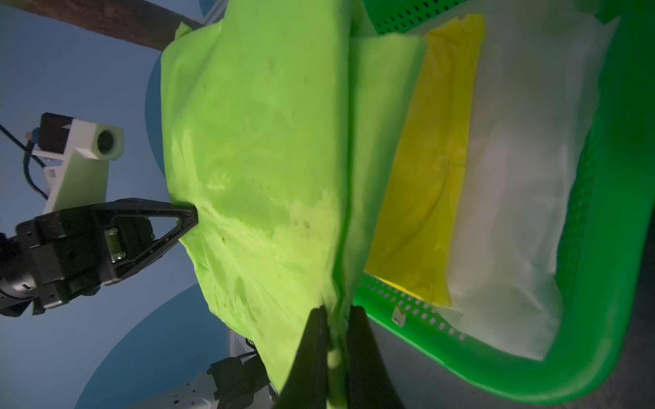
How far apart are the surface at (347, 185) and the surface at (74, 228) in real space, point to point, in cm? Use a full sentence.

distance from the surface at (347, 185) to the surface at (74, 228) is roughly 22.5 cm

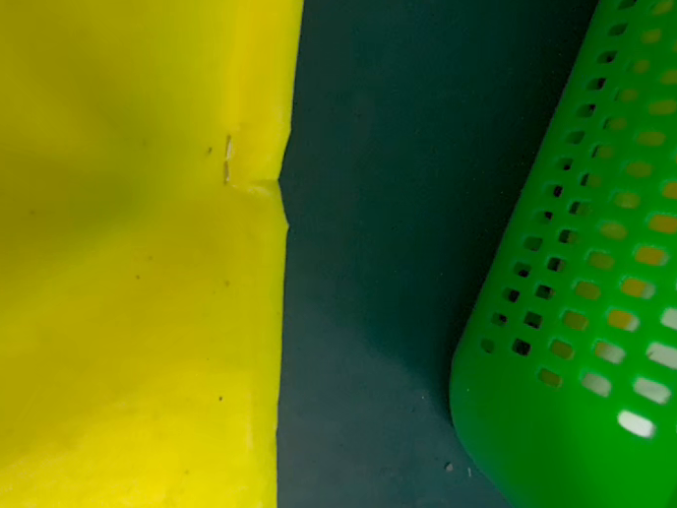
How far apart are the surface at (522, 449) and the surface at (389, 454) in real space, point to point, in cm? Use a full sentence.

distance from the surface at (522, 449) to the surface at (389, 454) is roughly 4.7 cm

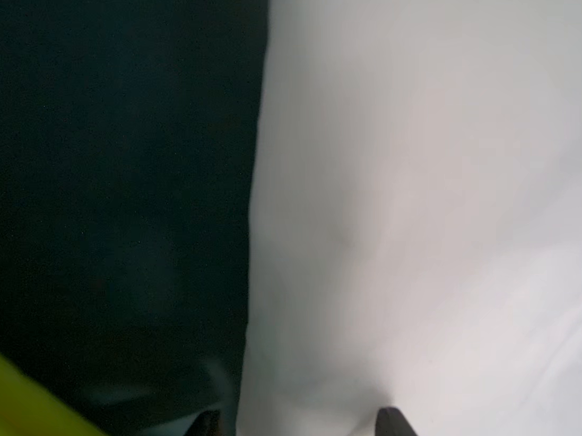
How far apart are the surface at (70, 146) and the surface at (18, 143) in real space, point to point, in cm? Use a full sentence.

distance from the surface at (70, 146) to the surface at (18, 143) is roughly 0.8 cm

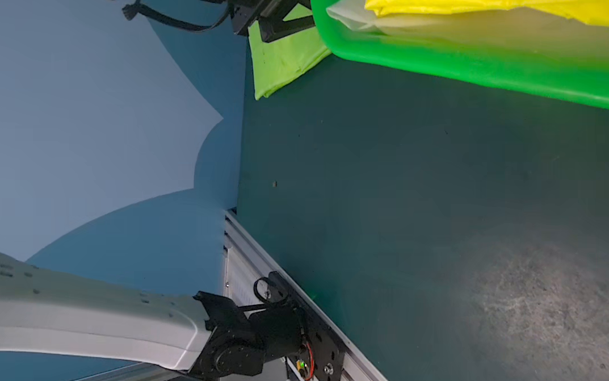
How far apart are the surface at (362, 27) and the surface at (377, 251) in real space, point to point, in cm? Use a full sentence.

distance from the surface at (362, 27) to the surface at (377, 251) is roughly 20.1 cm

